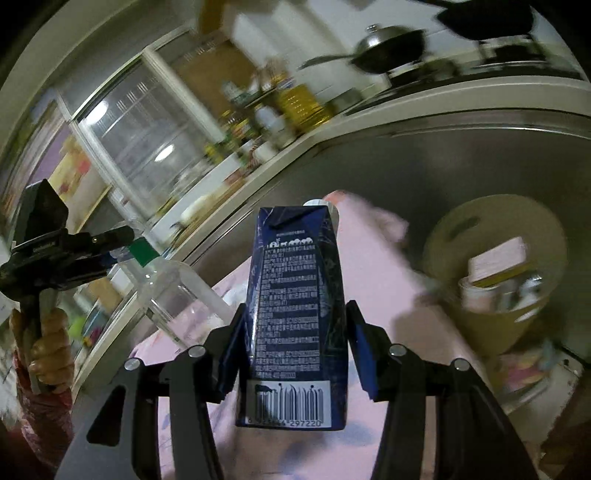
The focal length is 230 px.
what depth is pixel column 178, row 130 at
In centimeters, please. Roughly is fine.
119 cm
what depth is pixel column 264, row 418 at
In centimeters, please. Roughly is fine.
7 cm
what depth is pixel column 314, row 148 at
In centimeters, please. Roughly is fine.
83 cm
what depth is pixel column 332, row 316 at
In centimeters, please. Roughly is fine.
10 cm
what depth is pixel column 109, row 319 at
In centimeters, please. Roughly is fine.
110 cm
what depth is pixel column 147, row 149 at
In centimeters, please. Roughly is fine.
117 cm
